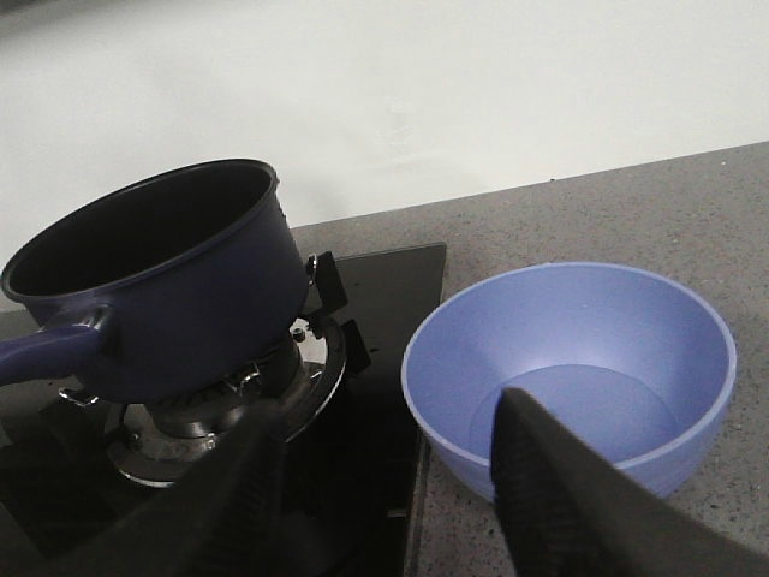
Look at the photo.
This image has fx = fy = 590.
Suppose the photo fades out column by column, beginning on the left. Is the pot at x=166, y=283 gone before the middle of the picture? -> yes
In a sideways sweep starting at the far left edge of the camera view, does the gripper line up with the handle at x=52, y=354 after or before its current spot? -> before
